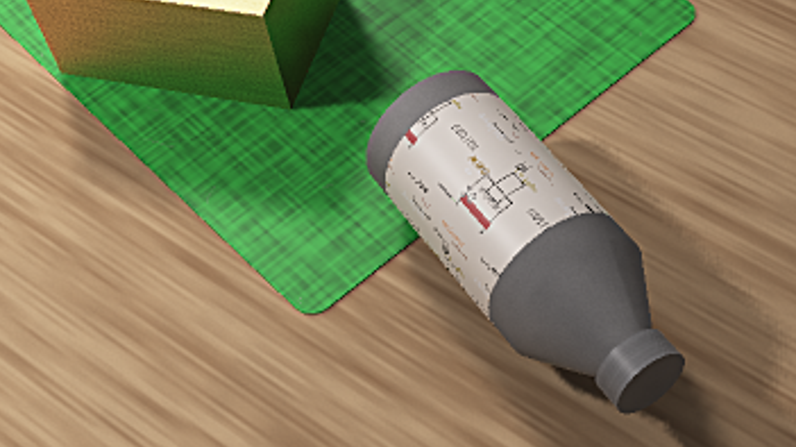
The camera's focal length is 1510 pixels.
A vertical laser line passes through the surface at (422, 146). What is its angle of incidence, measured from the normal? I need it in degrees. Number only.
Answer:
31
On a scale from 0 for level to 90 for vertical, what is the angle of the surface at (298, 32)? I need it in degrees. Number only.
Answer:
90
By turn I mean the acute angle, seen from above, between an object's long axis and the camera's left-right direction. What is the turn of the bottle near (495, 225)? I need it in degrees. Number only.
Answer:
58
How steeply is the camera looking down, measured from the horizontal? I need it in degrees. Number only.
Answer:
53
